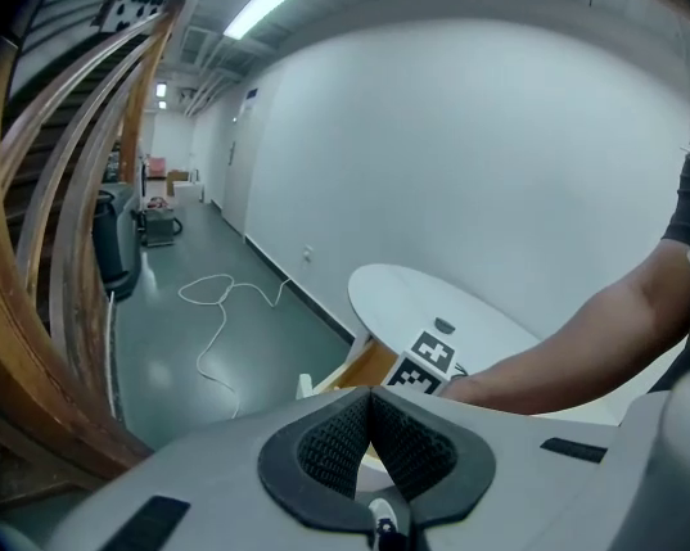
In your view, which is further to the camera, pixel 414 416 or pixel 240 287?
pixel 240 287

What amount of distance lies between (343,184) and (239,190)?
5.753 ft

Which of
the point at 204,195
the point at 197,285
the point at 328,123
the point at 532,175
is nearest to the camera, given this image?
the point at 532,175

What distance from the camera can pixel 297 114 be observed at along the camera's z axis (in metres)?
1.365

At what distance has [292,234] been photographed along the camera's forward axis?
5.153 ft

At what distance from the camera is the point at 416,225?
887 millimetres

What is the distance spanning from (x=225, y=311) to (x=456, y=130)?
5.531ft

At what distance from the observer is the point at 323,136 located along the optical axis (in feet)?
3.973

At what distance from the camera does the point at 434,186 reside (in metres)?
0.798

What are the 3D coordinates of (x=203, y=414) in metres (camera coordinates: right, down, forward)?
(-0.658, 0.607, 0.660)

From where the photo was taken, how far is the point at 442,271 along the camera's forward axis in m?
0.832

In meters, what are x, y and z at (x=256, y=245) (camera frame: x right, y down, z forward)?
(-0.964, -0.328, 2.045)

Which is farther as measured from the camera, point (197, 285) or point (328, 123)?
point (197, 285)

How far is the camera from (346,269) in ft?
4.038

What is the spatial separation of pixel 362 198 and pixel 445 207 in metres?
0.467

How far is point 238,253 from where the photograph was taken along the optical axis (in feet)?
6.504

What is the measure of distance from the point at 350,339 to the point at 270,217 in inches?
52.06

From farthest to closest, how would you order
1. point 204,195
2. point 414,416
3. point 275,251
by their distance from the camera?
point 204,195, point 275,251, point 414,416

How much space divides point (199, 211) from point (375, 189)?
3.120m

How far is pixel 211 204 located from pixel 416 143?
3.699m

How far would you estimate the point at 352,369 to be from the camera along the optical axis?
46.9cm

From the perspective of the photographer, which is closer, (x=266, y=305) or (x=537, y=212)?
(x=537, y=212)

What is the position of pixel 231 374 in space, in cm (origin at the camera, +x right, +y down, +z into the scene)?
(-60.4, 50.5, 88.1)
